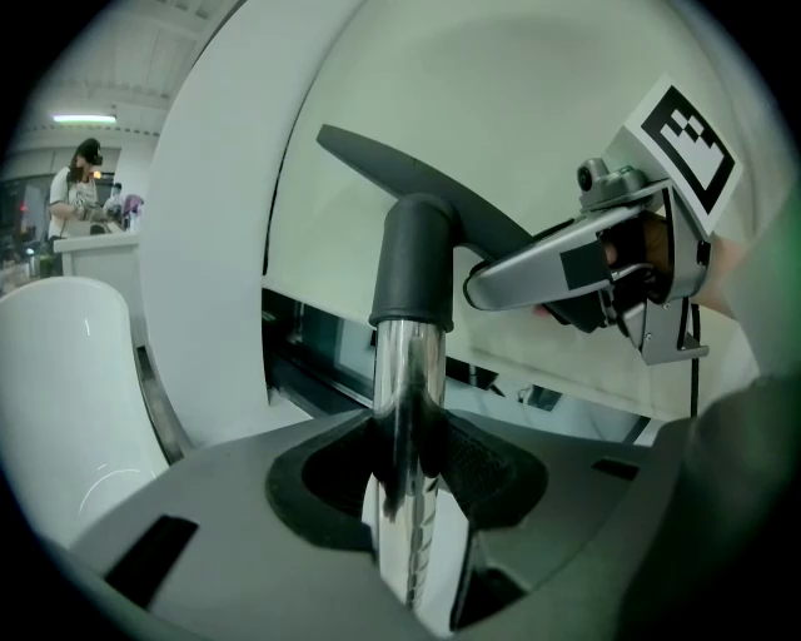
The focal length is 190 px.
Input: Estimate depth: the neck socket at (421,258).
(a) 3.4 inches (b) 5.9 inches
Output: a
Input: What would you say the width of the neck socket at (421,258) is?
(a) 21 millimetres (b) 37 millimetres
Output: b
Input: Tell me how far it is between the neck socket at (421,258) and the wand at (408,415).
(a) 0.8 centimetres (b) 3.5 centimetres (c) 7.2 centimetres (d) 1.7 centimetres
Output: c
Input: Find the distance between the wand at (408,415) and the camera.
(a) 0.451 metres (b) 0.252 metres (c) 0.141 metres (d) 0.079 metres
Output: d
